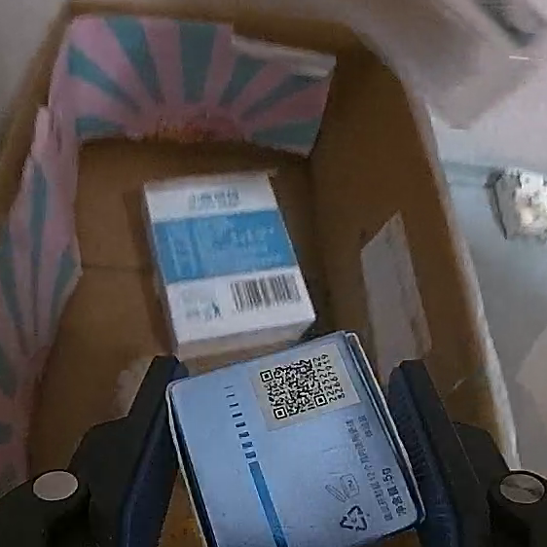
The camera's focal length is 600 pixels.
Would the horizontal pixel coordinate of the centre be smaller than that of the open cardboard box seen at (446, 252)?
yes

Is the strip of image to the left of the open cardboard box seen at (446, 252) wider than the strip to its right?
yes

